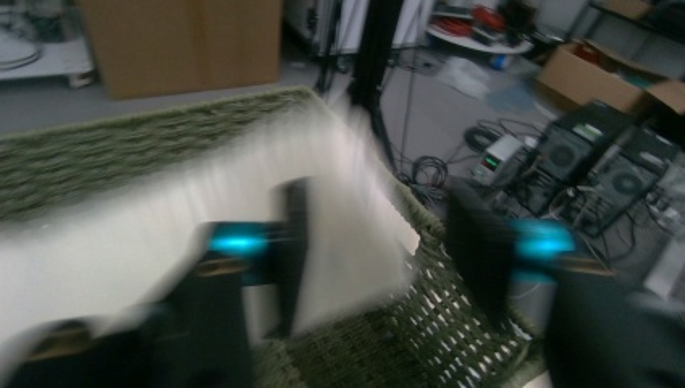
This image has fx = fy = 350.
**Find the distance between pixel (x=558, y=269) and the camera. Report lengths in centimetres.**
7.1 cm

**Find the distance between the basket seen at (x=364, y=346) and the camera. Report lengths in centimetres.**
26.6 cm

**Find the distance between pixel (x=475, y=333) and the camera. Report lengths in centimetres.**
20.3 cm

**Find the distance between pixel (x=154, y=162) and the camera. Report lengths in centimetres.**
26.6 cm

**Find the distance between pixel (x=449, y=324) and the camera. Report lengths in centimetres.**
22.3 cm

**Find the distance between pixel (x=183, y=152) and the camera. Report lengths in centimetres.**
27.5 cm

